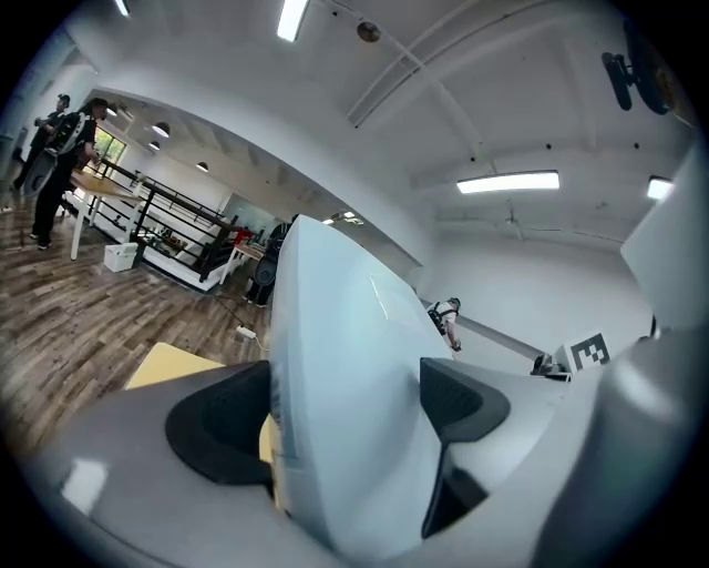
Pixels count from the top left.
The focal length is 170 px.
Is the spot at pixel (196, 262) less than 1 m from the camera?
No
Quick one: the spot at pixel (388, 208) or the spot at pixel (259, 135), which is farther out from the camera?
The spot at pixel (388, 208)
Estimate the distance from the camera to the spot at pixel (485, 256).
2.81 m
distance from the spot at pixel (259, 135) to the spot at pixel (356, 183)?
1.68 m
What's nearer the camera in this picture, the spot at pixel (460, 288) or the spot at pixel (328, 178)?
The spot at pixel (328, 178)
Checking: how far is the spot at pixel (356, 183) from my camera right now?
2.59 m
